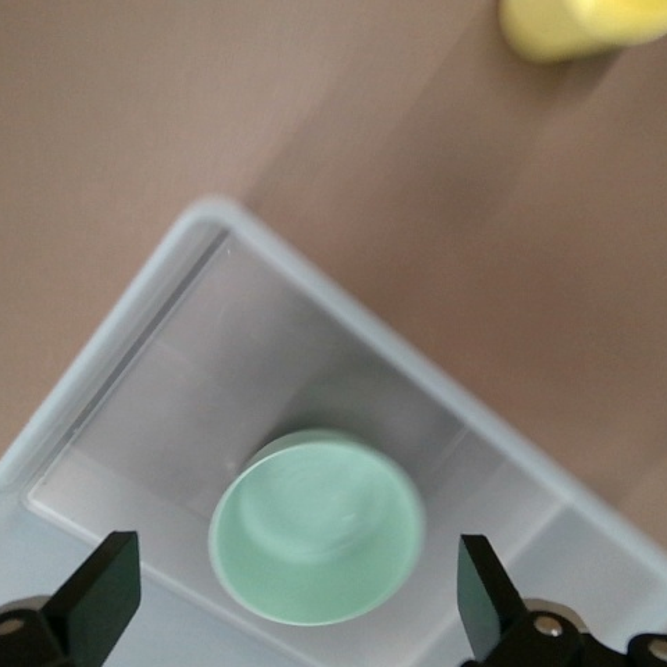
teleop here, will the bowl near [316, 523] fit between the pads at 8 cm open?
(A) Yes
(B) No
B
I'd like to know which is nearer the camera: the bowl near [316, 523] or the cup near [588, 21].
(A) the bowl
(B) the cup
B
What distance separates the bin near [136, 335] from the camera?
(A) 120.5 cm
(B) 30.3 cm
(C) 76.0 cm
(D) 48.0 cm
B
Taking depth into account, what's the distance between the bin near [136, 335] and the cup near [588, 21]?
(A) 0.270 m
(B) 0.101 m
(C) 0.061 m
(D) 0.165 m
A
